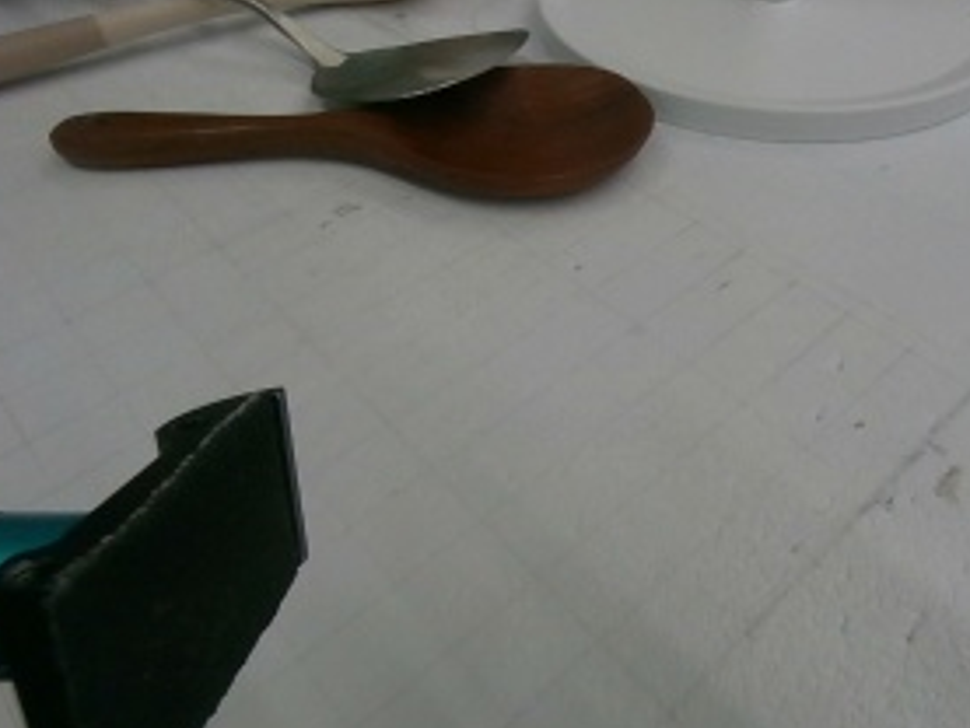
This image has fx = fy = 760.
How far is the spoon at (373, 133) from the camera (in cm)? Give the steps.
True span ~ 20.6 cm
Opposite edges: (54, 133), (646, 133)
Apparent span = 646 - 54 = 592 px
Distance = focal length * true span / apparent span = 760 * 20.6 / 592 = 26.4 cm
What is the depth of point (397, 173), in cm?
26.8
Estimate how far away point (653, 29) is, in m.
0.32
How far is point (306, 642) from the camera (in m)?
0.16
